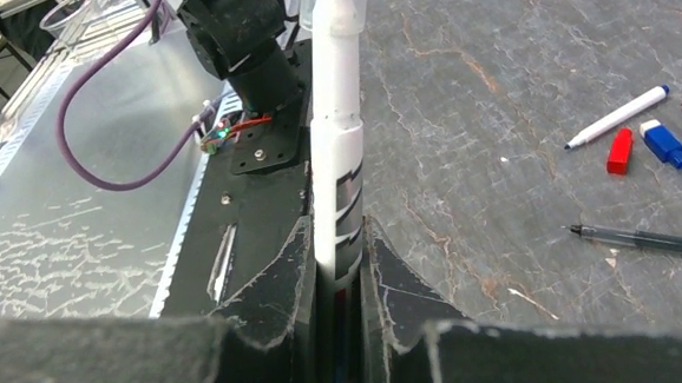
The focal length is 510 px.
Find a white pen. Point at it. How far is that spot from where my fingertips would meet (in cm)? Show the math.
Where the fingertips would meet: at (341, 226), depth ≈ 15.0 cm
White pen: at (653, 97), depth ≈ 36.3 cm
Ahead = object depth − fingertip depth = 36.3 − 15.0 = 21.3 cm
Right of the fingertips ≈ 22.1 cm
Down from the fingertips ≈ -6.8 cm
Total distance = √(ahead² + right² + down²) = √(21.3² + 22.1² + (-6.8)²) = 31.4 cm
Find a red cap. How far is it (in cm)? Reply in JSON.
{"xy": [618, 158], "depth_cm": 33.5}
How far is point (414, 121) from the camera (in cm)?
45.1
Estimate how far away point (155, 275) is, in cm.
43.7
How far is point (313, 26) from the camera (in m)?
0.090
